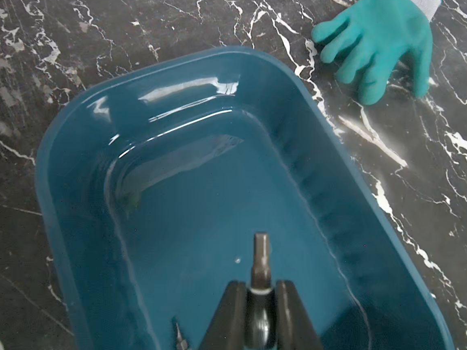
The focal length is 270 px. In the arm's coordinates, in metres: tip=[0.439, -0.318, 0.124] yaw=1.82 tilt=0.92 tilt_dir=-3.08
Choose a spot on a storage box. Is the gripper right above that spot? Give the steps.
Storage box: at (151, 102)
Where the gripper would land: (263, 294)
Gap right in the picture ≈ -0.061 m
Gap up in the picture ≈ 0.108 m
Picture right, in the arm's axes = (cos(yaw), sin(yaw)) = (cos(1.82), sin(1.82)) = (-0.247, 0.969)
Picture up, in the arm's axes = (-sin(yaw), cos(yaw)) = (-0.969, -0.247)
Move = gap right × picture right + gap up × picture up = -0.061 × (-0.247, 0.969) + 0.108 × (-0.969, -0.247) = (-0.090, -0.086) m
Goal = tip + move = (0.439, -0.318) + (-0.090, -0.086) = (0.349, -0.404) m
Distance to move = √((-0.090)² + (-0.086)²) = 0.124 m
Lined up (within 0.02 m)? 0.124 ≥ 0.02, so no
